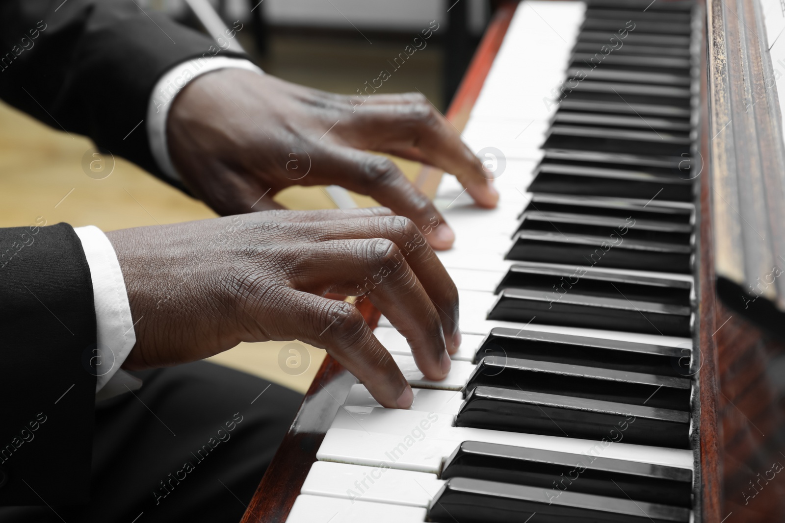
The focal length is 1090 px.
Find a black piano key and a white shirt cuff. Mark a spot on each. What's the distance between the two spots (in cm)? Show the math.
Black piano key: pixel (570, 472), depth ≈ 41.2 cm
White shirt cuff: pixel (108, 314), depth ≈ 44.8 cm
Difference across the image ≈ 19.3 cm
Depth difference = 44.8 − 41.2 = 3.6 cm
Distance = √(difference across the image² + depth difference²) = √(19.3² + 3.6²) = 19.6 cm
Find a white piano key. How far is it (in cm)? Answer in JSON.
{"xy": [442, 438], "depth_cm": 43.1}
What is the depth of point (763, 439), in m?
0.367
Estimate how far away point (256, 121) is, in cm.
59.6
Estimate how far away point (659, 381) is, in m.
0.449
